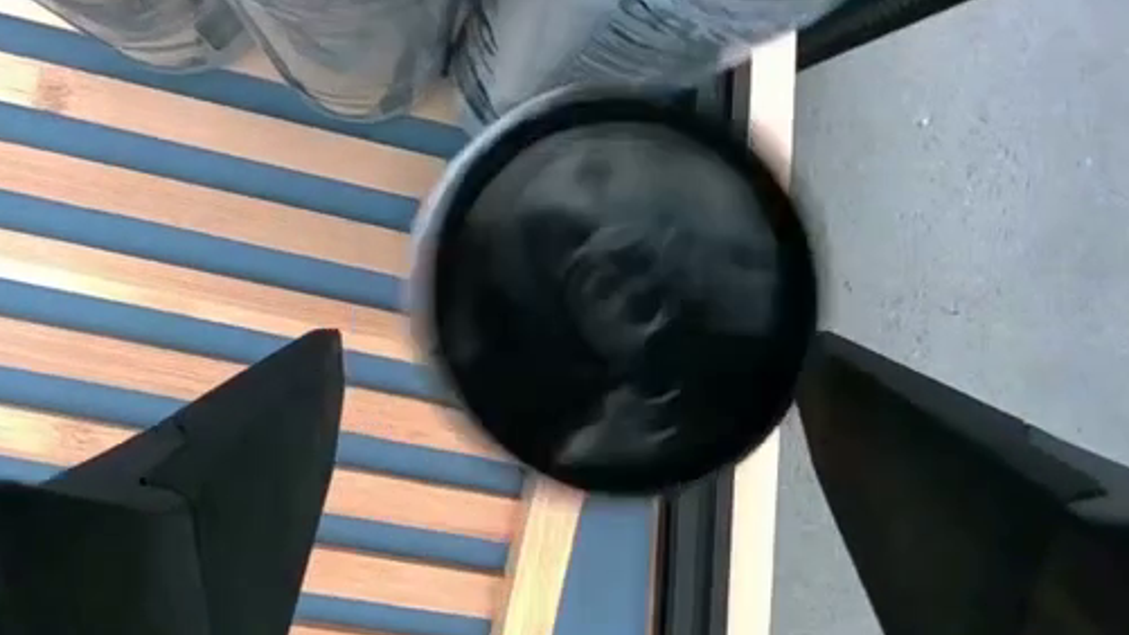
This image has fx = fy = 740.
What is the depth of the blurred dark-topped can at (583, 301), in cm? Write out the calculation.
Physical size: about 5.0 cm
Opposite edges: (437, 285), (813, 327)
Size in the image = sqrt((813 - 437)^2 + (327 - 285)^2) = 378 px
Depth = focal length * physical size / size in the image = 740 * 5.0 / 378 = 9.8 cm
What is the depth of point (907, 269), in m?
1.171
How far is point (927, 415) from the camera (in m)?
0.078
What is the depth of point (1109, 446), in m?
1.217
